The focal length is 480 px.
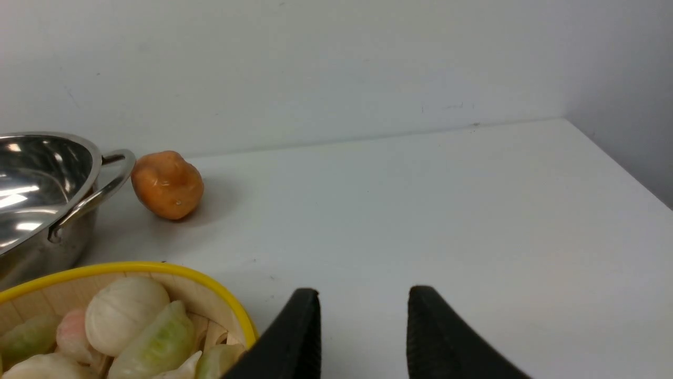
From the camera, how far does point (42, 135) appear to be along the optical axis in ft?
1.563

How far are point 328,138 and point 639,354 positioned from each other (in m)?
0.397

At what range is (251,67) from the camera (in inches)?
21.12

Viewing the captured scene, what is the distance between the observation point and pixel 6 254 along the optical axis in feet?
1.044

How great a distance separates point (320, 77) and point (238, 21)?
0.341 feet

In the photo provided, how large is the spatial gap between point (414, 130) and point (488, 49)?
0.402 ft

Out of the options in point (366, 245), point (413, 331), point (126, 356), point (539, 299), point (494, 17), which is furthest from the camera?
point (494, 17)

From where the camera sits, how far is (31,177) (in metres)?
0.492

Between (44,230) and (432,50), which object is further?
(432,50)

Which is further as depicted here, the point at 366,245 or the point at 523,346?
the point at 366,245

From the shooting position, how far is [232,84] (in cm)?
54.9

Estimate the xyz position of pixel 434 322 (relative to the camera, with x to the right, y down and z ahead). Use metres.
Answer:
(0.017, 0.025, 0.095)

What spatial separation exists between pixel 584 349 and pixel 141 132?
0.522 m

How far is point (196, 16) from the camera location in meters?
0.502

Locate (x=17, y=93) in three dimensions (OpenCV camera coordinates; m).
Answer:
(-0.381, -0.121, 0.553)

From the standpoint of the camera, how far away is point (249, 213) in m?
0.468

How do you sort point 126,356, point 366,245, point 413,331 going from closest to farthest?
point 413,331
point 126,356
point 366,245

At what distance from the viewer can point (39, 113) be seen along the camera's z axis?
56.9 cm

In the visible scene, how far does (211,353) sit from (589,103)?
1.672 feet

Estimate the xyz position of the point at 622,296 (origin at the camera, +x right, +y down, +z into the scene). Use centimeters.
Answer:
(19.1, 6.8, 33.2)

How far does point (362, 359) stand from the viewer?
310 mm

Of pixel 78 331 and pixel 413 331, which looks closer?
pixel 413 331

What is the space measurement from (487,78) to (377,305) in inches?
12.74
